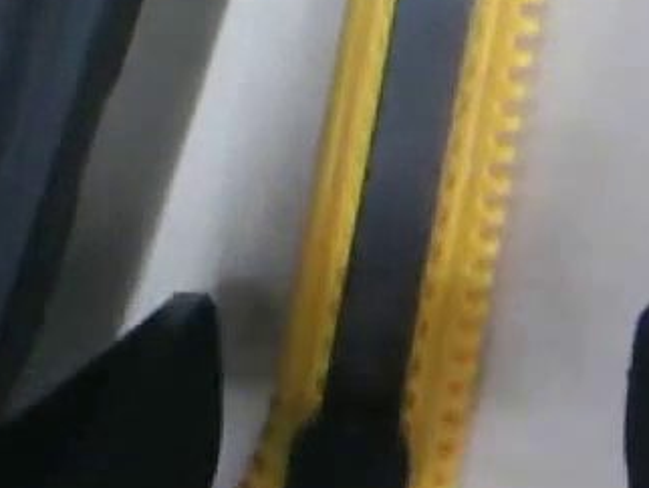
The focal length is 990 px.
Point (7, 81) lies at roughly 11 cm from the camera.
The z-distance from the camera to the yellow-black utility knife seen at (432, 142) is 12 cm.
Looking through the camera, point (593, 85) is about 13 cm away.
